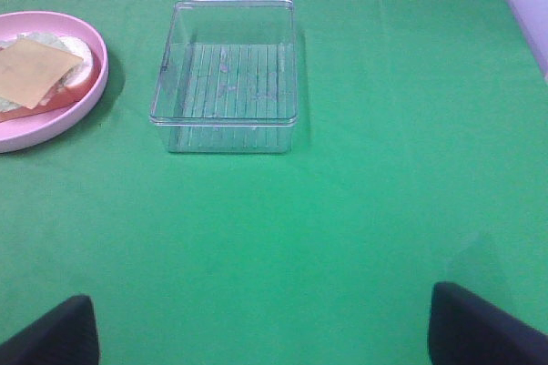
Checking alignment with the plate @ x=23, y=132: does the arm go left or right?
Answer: Left.
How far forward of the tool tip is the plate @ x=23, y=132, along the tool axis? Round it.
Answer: 35 cm.
